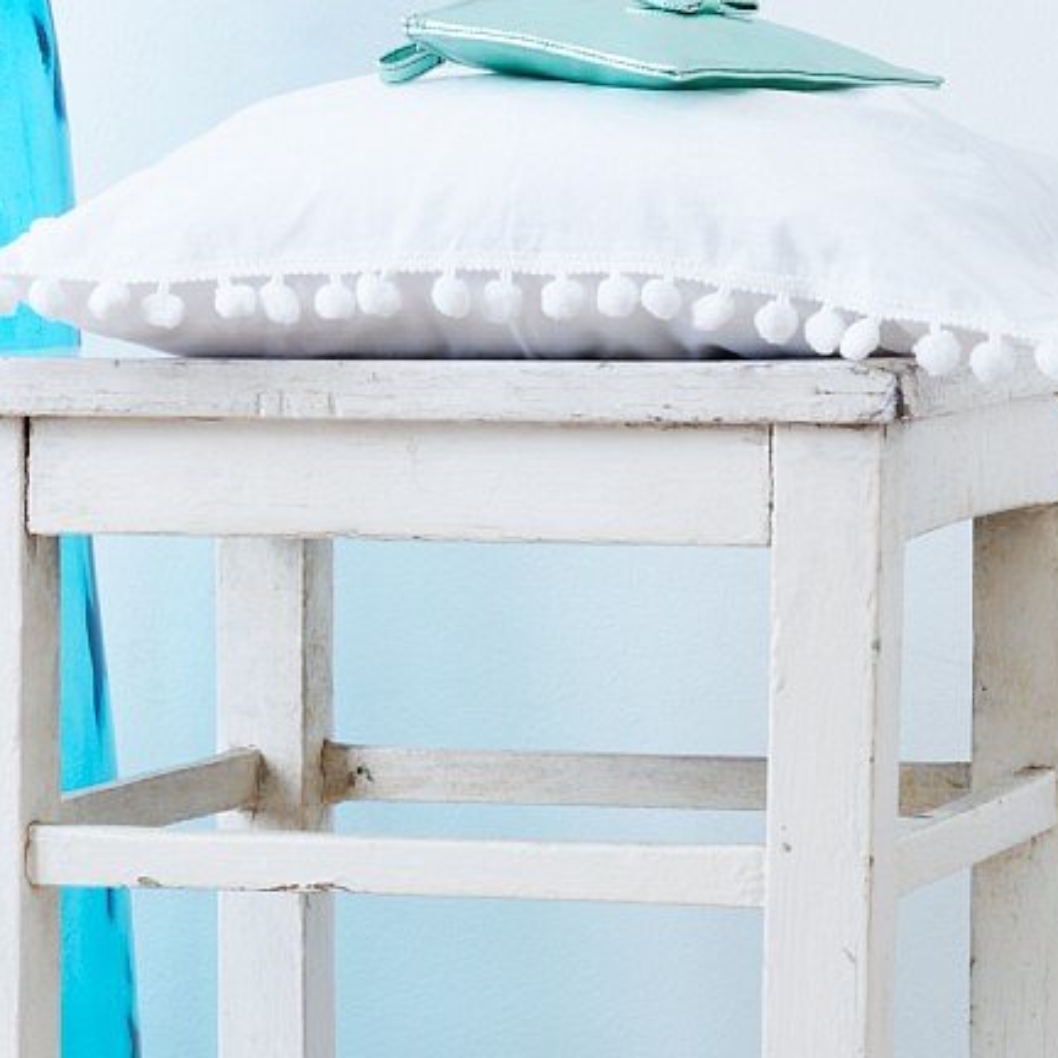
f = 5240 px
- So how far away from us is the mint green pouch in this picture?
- ~5.6 ft.
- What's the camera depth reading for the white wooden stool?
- ~5.7 ft.
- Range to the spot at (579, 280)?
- ~5.5 ft.
